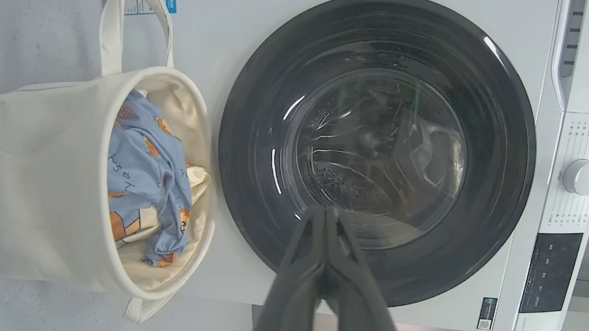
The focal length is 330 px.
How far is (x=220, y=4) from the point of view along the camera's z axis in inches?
21.08

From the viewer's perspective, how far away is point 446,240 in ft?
1.642

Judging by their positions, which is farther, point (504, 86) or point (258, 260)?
point (258, 260)

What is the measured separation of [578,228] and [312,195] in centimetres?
45.5

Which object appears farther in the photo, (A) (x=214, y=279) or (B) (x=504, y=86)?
(A) (x=214, y=279)

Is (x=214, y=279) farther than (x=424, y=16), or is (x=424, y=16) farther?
(x=214, y=279)

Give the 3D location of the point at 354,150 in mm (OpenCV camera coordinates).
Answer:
(104, -25, 564)

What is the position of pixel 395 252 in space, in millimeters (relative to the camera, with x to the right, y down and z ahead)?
(169, 147, 529)

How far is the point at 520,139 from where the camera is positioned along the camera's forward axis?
0.446 meters

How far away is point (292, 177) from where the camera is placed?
57.7cm

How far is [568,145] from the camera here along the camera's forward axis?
45.8cm

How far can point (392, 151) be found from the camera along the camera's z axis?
545mm

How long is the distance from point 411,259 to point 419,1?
1.278 feet

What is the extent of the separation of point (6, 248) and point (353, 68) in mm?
509

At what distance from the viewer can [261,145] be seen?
1.803 ft

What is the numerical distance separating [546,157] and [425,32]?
273 mm

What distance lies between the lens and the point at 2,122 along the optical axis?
0.375 m

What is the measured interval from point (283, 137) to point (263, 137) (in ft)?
0.117

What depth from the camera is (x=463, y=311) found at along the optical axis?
1.818ft

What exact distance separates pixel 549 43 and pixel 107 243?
0.608 metres

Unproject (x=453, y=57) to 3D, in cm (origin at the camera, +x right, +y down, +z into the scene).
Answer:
(23.0, -15.7, 45.7)
